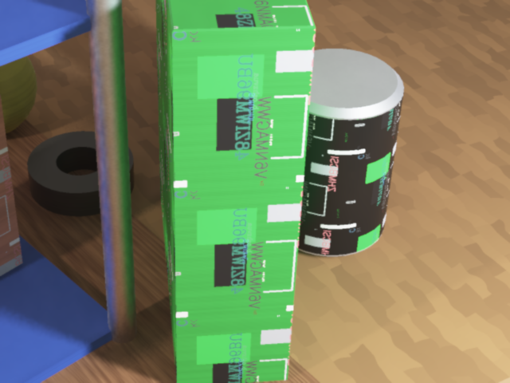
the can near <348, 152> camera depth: 60.1 cm
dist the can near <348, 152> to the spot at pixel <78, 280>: 17.8 cm
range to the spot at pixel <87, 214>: 67.7 cm
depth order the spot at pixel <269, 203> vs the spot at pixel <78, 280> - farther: The spot at pixel <78, 280>
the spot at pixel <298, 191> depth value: 49.3 cm
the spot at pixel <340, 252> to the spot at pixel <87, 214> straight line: 16.4 cm
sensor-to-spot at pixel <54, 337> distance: 58.3 cm
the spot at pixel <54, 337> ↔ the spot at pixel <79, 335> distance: 1.3 cm
